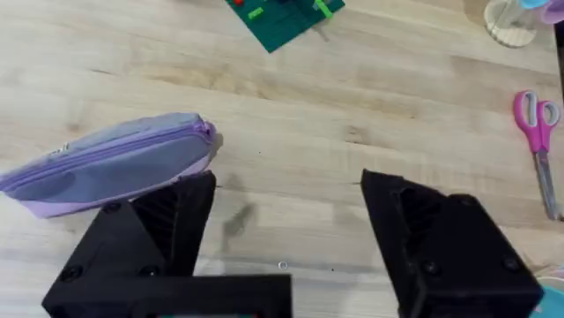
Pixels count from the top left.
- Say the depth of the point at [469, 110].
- 0.520 m
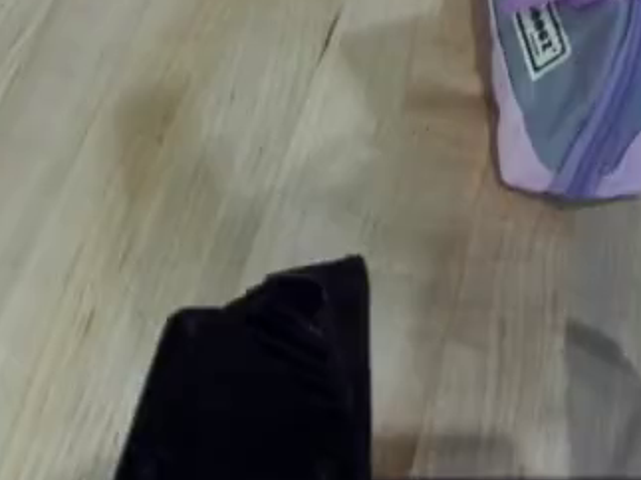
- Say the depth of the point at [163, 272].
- 0.321 m
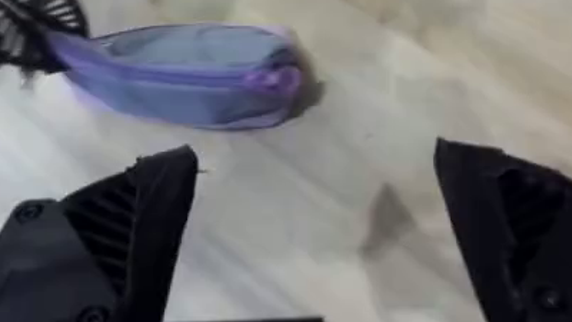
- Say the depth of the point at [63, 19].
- 0.404 m
